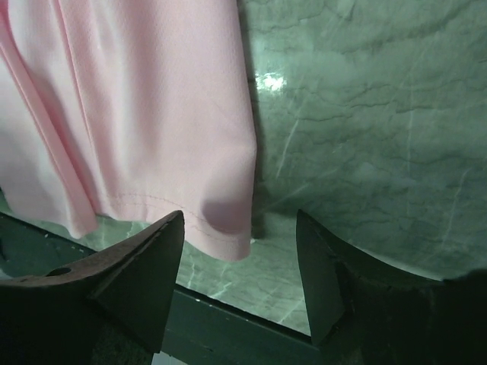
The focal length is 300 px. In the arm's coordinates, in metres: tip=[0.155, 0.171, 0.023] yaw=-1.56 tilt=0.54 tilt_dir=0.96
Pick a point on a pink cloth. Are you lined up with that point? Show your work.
Pink cloth: at (127, 125)
Going straight down, the gripper lands at: (241, 214)
Gap right in the picture ~ -0.077 m
Gap up in the picture ~ 0.032 m
Picture right, in the arm's axes = (cos(yaw), sin(yaw)) = (cos(-1.56), sin(-1.56)) = (0.011, -1.000)
Picture up, in the arm's axes = (-sin(yaw), cos(yaw)) = (1.000, 0.011)
Move = gap right * picture right + gap up * picture up = -0.077 * (0.011, -1.000) + 0.032 * (1.000, 0.011) = (0.031, 0.077) m
Goal = tip + move = (0.155, 0.171) + (0.031, 0.077) = (0.186, 0.248) m
Length of the move = sqrt(0.031**2 + 0.077**2) = 0.083 m
Lined up (within 0.02 m)? 0.083 >= 0.02, so no
